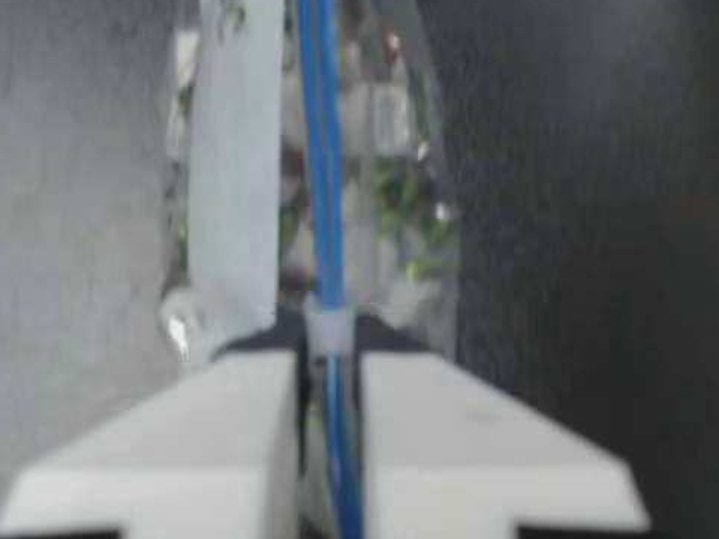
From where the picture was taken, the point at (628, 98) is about 32.6 cm away.
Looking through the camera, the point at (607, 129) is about 32.2 cm away.
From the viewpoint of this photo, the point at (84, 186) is 29.9 cm away.
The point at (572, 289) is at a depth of 31.0 cm.
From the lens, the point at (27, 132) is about 30.1 cm away.
